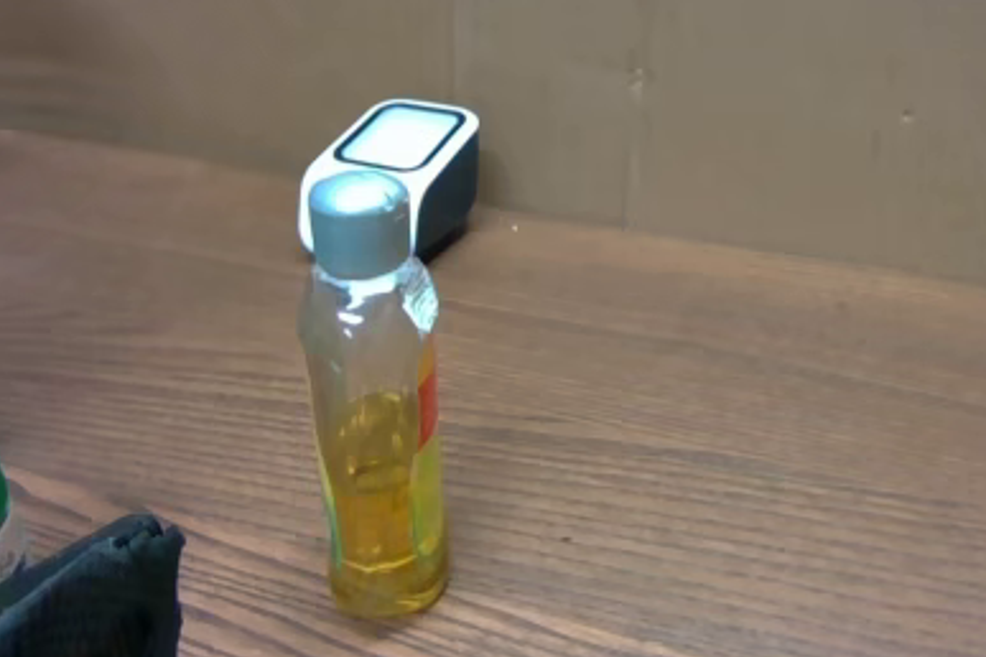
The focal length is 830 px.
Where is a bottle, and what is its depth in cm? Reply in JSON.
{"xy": [370, 309], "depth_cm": 26.3}
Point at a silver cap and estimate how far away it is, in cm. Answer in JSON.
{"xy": [357, 199], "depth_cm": 25.4}
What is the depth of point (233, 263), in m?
0.565
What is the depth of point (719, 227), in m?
0.640
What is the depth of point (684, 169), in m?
0.630
